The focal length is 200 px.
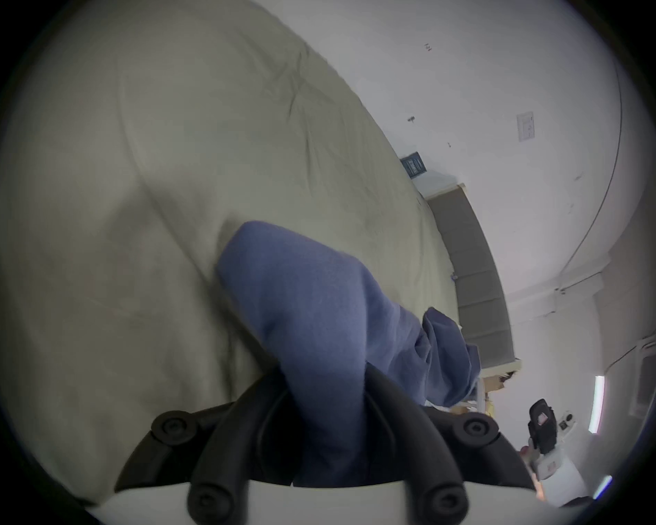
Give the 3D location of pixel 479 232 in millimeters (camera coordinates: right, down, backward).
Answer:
(892, -181, -921)

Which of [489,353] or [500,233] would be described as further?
[500,233]

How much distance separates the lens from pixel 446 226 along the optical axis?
1085 mm

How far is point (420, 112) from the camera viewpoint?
2.573ft

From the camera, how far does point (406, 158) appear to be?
106.5 centimetres

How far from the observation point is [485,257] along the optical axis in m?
0.85

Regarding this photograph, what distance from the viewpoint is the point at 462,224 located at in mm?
1015

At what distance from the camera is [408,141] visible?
957mm

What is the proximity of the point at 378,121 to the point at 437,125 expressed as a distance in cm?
36.0

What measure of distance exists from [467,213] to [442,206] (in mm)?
188

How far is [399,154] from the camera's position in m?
1.05

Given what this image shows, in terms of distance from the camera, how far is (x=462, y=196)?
1083 millimetres

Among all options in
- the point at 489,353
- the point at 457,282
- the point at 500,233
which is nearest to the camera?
the point at 489,353

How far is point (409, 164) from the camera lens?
109.9cm

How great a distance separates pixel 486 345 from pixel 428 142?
1157 millimetres

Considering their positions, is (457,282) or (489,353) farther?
(457,282)

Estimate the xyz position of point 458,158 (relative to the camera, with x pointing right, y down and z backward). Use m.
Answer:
(0.863, -0.687, -0.992)

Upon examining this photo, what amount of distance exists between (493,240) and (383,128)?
1.36m

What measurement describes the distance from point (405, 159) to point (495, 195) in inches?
35.29

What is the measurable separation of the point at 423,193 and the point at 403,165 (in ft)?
1.02

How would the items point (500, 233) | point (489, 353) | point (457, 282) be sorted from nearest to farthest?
point (489, 353) < point (457, 282) < point (500, 233)

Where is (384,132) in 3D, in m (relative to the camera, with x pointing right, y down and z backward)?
(0.323, -0.738, -0.929)
